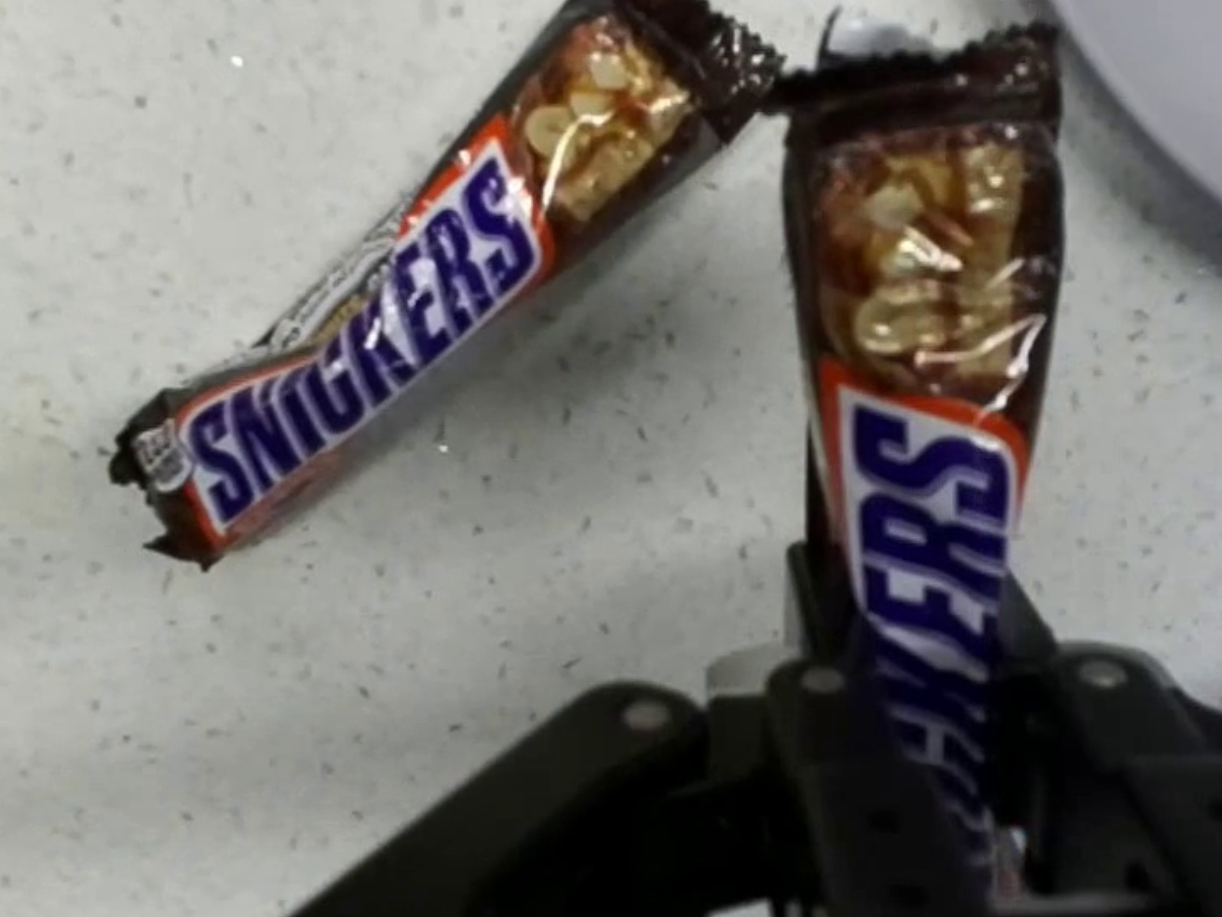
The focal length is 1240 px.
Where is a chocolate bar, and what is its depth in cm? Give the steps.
Location: (632, 92)
Opposite edges: (147, 494), (717, 12)
Apparent size = √((717 − 147)² + (494 − 12)²) = 746 px
Physical size ≈ 12.4 cm
Distance from the camera = focal length × physical size / apparent size = 1240 × 12.4 / 746 = 20.6 cm
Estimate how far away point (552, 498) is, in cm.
24.1
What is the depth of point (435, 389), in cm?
23.4
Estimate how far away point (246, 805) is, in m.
0.27
